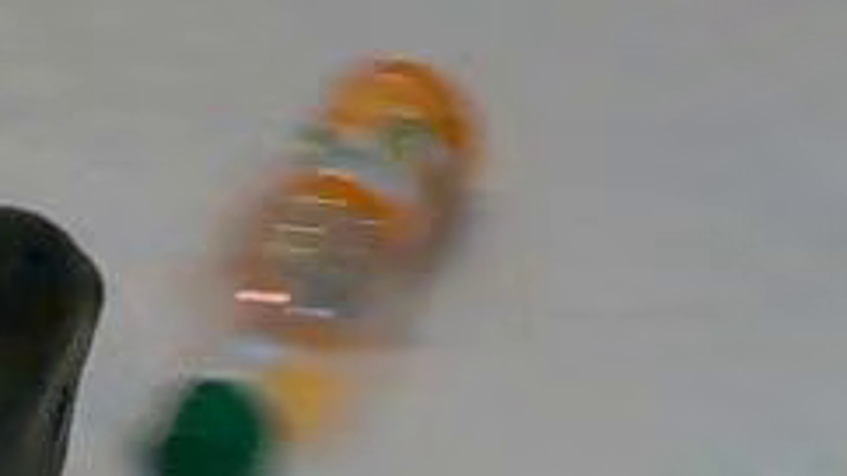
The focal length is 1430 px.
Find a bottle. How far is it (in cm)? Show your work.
Position in the image: (348, 229)
Edge pixels: (235, 246), (384, 337)
Size in pixels = √((384 − 235)² + (337 − 246)²) = 175 px
Real size ≈ 5.1 cm
Depth = focal length × real size ÷ size in pixels = 1430 × 5.1 ÷ 175 = 41.7 cm
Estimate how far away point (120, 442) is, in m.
0.368
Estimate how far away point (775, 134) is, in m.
0.547
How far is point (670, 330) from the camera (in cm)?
42.9
